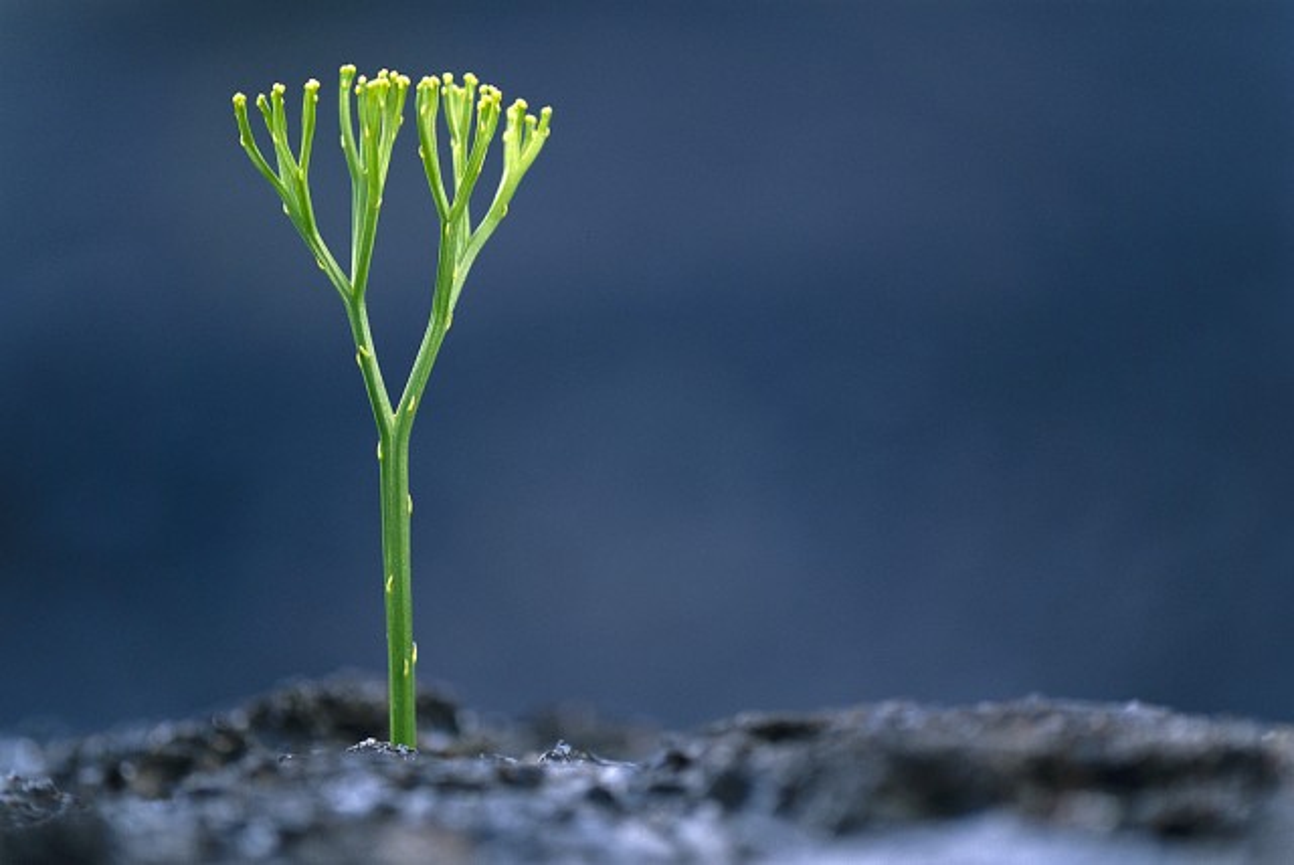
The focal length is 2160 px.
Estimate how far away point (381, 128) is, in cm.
25.8
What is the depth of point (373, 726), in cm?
30.3
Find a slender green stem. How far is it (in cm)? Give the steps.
Pixel: (356, 283)
Opposite edges: (399, 77), (405, 744)
Span in pixels = √((405 − 399)² + (744 − 77)²) = 667 px
True span ≈ 7.9 cm
Depth = focal length × true span / span in pixels = 2160 × 7.9 / 667 = 25.6 cm
